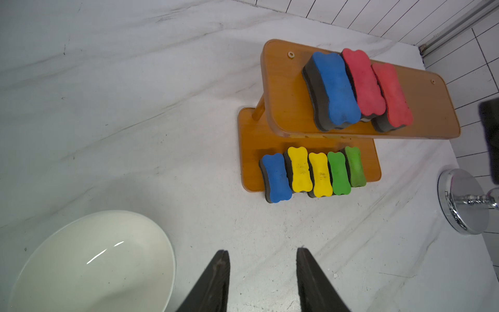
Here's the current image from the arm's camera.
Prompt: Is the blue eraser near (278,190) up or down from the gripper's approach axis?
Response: down

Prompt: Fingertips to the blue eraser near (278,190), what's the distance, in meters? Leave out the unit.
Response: 0.169

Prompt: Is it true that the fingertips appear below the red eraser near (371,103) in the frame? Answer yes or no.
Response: yes

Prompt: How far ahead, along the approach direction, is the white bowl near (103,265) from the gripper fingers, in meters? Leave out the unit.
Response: 0.067

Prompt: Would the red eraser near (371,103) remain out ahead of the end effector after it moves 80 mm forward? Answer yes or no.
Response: yes

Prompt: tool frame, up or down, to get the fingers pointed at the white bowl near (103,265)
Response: down

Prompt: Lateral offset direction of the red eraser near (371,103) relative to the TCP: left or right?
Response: right

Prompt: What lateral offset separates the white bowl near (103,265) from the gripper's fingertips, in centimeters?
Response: 18.2 left

